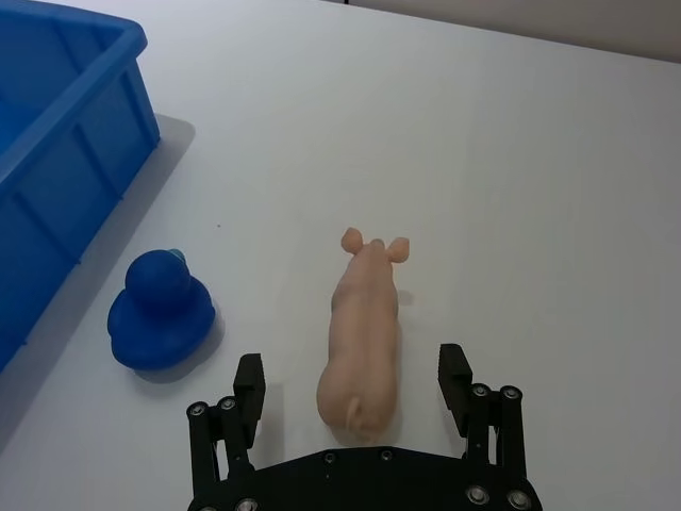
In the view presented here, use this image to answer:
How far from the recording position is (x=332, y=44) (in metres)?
0.371

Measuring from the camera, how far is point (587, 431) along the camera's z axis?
196 millimetres

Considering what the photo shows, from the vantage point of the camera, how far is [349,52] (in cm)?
36.5

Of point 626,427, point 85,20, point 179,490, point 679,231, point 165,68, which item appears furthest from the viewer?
point 165,68

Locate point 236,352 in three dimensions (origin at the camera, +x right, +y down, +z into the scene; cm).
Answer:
(-5.0, 4.7, 20.5)

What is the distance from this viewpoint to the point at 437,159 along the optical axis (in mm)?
296

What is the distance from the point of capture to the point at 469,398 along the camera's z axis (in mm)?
147

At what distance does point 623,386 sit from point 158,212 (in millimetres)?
271

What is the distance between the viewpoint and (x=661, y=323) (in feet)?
0.762

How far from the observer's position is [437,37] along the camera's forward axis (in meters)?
0.390

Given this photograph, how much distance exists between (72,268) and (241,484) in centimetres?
17.6

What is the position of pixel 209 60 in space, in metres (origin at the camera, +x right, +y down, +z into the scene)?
(-0.107, -0.162, 0.345)

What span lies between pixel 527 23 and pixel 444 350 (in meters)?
0.377

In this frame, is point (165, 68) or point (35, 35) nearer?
point (35, 35)

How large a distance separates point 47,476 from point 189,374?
66 millimetres

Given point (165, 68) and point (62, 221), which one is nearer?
point (62, 221)

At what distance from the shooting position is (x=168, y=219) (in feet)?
0.814

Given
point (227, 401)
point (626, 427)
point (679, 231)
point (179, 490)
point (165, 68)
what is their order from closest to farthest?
point (227, 401)
point (179, 490)
point (626, 427)
point (679, 231)
point (165, 68)

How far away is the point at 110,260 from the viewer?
22.9 cm

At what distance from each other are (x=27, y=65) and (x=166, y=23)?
14.8 cm

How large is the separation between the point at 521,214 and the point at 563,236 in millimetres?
28

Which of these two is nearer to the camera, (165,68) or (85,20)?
(85,20)

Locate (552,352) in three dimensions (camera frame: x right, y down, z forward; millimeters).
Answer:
(112, 50, 217)
